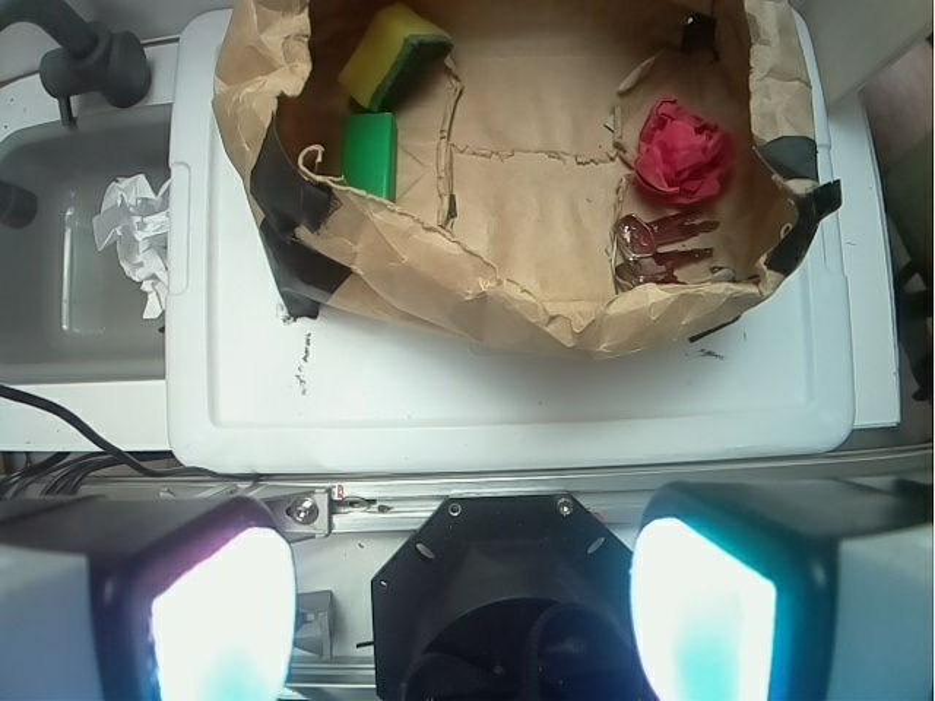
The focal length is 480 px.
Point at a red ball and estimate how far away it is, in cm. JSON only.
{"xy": [682, 154], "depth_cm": 23.7}
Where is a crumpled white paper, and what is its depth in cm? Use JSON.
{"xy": [133, 225], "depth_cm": 31.2}
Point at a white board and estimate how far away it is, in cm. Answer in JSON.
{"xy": [497, 402], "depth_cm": 27.5}
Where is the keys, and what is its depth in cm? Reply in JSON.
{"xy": [672, 254], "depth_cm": 27.1}
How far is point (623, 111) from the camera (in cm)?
28.0
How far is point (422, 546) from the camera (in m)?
0.256
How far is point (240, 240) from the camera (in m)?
0.285
